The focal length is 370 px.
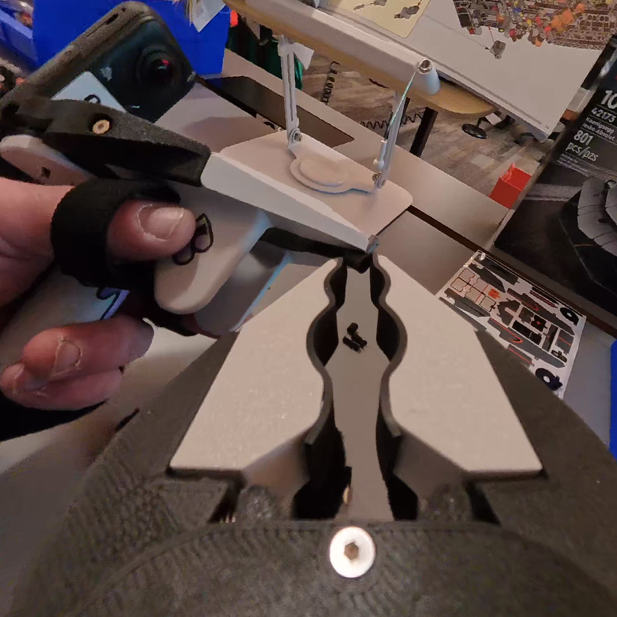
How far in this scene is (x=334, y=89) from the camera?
10.209 ft

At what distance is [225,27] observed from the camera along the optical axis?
2.012ft

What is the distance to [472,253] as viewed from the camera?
45.1 cm

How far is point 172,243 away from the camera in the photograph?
13.8 cm

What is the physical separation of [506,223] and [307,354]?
1.527 ft

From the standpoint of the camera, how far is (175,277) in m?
0.145

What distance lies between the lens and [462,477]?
0.061 m

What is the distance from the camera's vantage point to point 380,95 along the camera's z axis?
3328mm

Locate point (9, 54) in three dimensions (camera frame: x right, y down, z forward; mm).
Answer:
(-391, -340, 542)

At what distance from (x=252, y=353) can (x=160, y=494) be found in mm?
34

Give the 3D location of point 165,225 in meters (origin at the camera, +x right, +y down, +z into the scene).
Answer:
(-0.048, -0.029, 0.136)

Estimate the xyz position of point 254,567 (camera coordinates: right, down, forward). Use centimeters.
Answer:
(-0.6, 3.3, 5.1)

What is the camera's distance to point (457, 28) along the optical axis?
310mm

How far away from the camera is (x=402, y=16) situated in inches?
12.68
